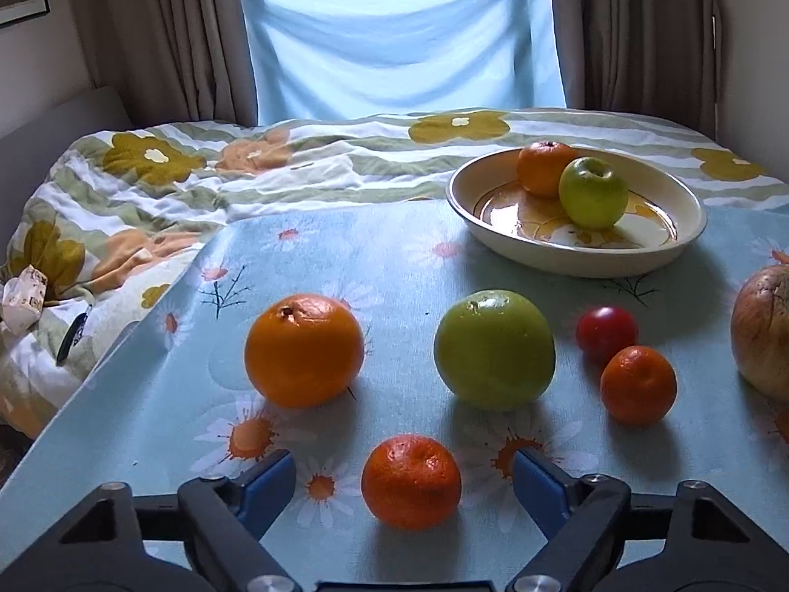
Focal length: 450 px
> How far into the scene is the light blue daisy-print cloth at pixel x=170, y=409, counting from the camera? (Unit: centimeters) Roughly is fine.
The depth is 24 centimeters.
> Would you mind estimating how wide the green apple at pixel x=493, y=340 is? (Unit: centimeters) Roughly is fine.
Roughly 5 centimeters.
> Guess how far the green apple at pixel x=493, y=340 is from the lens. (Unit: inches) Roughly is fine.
7 inches, roughly.
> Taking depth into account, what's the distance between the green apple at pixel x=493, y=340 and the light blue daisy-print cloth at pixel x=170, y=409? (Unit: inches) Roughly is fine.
It's about 7 inches.
